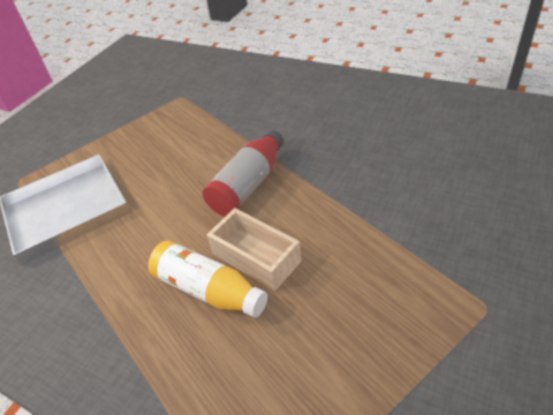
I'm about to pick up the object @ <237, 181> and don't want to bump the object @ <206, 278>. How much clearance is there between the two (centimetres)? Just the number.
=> 8.5
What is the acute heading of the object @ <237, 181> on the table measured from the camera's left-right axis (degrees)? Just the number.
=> 59
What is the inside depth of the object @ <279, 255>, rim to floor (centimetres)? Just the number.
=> 3.3
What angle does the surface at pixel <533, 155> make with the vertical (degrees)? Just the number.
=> 90
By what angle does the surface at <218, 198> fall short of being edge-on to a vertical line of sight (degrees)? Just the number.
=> 1
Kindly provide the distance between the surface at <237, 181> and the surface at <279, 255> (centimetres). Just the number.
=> 11.7
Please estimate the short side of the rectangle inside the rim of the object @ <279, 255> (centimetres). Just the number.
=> 4.4
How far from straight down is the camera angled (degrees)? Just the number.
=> 45
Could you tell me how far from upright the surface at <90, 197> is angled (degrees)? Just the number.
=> 90
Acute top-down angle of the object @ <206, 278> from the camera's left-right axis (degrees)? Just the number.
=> 31
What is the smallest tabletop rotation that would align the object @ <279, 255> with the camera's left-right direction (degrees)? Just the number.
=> 38
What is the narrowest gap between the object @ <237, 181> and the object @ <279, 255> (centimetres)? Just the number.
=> 1.2
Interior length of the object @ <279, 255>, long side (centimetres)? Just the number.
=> 9.2
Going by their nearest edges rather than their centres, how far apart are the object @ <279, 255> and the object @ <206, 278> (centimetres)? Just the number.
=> 1.7
